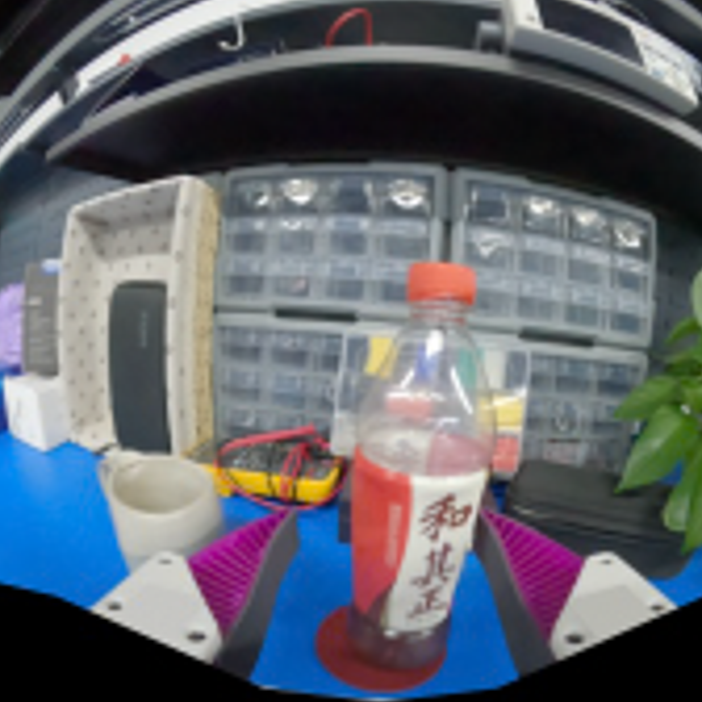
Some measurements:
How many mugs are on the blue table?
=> There is one mug on the table.
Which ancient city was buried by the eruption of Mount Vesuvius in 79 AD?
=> Pompeii was buried by the eruption of Mount Vesuvius in 79 AD.
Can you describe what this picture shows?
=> A gripper with purple ridged fingers reaches toward a plastic bottle on a blue table, with a mug, a yellow multimeter, a basket, a plant and clear-drawer storage cabinets around it.
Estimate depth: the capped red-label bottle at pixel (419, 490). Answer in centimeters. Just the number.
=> 15.2
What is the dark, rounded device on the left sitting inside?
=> A pale dotted fabric basket
